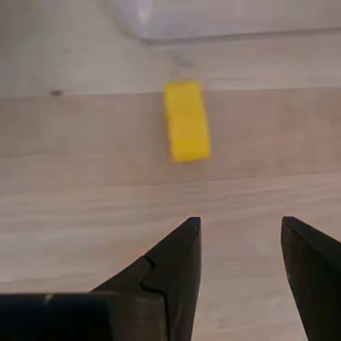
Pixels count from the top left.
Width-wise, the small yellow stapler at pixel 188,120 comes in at 2 cm.
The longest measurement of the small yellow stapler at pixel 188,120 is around 4 cm.
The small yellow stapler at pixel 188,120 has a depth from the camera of 14 cm.
